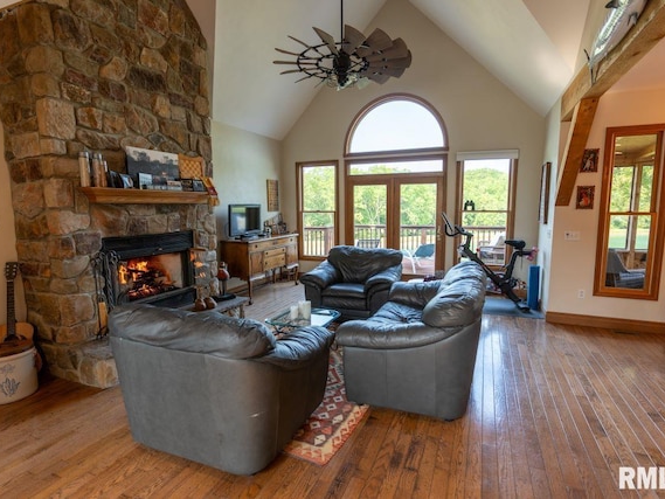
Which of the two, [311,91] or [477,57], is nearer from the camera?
[477,57]

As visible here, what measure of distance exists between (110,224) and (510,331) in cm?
450

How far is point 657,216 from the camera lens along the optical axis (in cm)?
398

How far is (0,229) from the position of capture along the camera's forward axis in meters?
3.13

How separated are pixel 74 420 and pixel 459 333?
280cm

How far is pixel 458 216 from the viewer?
249 inches

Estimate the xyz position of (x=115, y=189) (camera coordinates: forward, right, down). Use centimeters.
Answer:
(324, -196, -54)

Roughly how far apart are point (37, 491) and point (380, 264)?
378 cm

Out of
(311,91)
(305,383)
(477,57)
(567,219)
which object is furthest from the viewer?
(311,91)

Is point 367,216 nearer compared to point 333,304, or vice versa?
point 333,304

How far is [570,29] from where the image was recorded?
3.20m

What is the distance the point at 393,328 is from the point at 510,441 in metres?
1.01

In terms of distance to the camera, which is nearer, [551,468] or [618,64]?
[551,468]

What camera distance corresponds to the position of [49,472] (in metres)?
2.08

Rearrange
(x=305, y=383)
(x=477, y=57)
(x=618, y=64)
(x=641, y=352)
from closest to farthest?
(x=305, y=383)
(x=618, y=64)
(x=641, y=352)
(x=477, y=57)

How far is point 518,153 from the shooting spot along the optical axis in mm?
5746

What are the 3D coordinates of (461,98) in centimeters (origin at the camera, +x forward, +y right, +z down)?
(602, 221, -259)

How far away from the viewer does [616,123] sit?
3998 millimetres

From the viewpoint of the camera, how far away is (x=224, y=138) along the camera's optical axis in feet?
19.3

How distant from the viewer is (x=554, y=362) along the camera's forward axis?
3.35 meters

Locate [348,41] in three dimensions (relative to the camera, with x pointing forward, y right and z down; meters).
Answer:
(3.10, 0.15, -1.82)

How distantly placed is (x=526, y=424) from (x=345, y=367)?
1301mm

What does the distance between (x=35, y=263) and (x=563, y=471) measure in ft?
13.9
